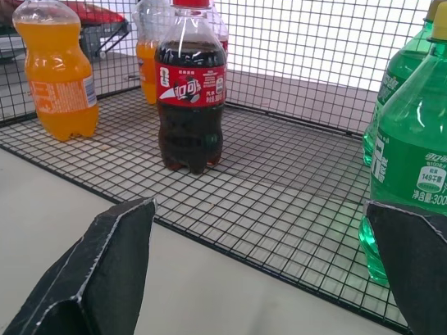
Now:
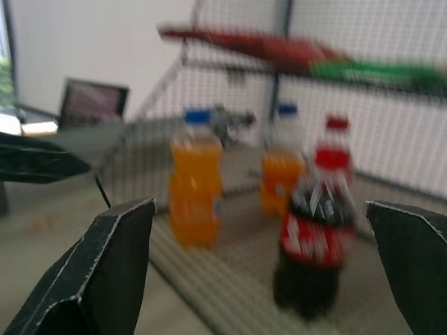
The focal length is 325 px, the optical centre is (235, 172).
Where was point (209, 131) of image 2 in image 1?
[61, 3]
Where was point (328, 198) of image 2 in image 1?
[197, 50]
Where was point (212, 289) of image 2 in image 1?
[98, 168]
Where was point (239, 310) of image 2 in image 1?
[128, 179]
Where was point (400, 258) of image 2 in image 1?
on the gripper
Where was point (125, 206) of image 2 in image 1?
on the gripper
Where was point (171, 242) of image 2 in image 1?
[46, 139]
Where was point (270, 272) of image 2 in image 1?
[157, 146]
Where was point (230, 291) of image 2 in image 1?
[117, 166]
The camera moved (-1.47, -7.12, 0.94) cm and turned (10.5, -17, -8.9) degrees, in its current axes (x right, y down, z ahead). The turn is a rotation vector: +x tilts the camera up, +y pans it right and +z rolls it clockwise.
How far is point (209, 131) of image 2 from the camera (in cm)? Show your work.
Same point in image 1: (61, 3)
Lens distortion: small
Corrected for the turn = (61, 3) rotated by (-10.5, 17, 8.9) degrees = (197, 70)
Disparity in y = 70 - 131 = -61 px
Pixels from centre = 70 - 172 = -102 px
Depth = (focal length * move down - pixels from centre * move ahead) / disparity = (325 * (-7.12) - (-102) * 0.94) / (-61) = (-2314 - (-95.88)) / (-61) = -2218.12 / (-61) = 36.4 cm
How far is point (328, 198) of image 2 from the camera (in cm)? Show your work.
Same point in image 1: (197, 50)
Lens distortion: small
Corrected for the turn = (197, 50) rotated by (-10.5, 17, 8.9) degrees = (308, 116)
Disparity in y = 116 - 198 = -82 px
Pixels from centre = 116 - 172 = -56 px
Depth = (focal length * move down - pixels from centre * move ahead) / disparity = (325 * (-7.12) - (-56) * 0.94) / (-82) = (-2314 - (-52.64)) / (-82) = -2261.36 / (-82) = 27.6 cm
